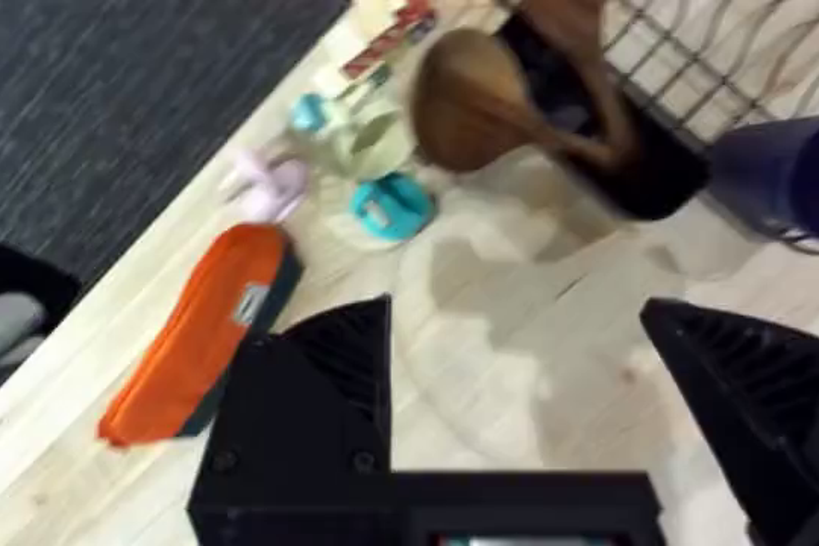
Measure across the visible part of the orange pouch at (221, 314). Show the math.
True size: about 23.2 cm
Opposite edges: (139, 444), (277, 228)
Size in pixels = sqrt((277 - 139)^2 + (444 - 228)^2) = 256 px
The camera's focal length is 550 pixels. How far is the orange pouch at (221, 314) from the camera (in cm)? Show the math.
Depth = focal length * true size / size in pixels = 550 * 23.2 / 256 = 49.8 cm
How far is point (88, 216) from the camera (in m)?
1.708
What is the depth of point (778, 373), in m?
0.146
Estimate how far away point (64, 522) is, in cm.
59.1
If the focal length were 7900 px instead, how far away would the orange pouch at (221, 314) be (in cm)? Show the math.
Depth = focal length * true size / size in pixels = 7900 * 23.2 / 256 = 715.9 cm
